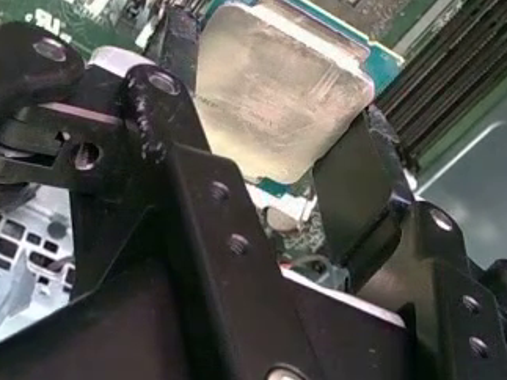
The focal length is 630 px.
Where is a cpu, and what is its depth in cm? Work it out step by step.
Position in the image: (281, 88)
Edges: (197, 41), (344, 129)
Apparent size = √((344 - 197)² + (129 - 41)²) = 171 px
Physical size ≈ 4.1 cm
Distance = focal length × physical size / apparent size = 630 × 4.1 / 171 = 15.1 cm
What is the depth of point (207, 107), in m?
0.149
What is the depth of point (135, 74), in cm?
11.2
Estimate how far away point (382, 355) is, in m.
0.084
